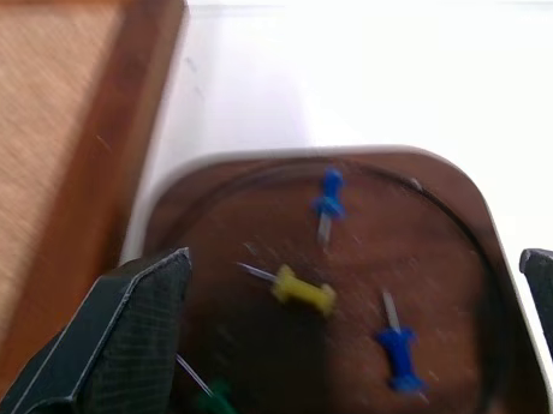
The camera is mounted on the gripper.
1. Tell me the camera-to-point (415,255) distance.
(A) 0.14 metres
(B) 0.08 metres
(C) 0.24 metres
A
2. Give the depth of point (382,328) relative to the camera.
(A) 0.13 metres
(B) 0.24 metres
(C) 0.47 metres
A
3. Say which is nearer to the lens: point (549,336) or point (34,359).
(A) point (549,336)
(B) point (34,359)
B
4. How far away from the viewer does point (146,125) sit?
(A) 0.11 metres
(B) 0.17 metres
B
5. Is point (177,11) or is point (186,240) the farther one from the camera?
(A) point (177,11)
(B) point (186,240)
A
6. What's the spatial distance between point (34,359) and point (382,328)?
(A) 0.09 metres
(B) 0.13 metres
A
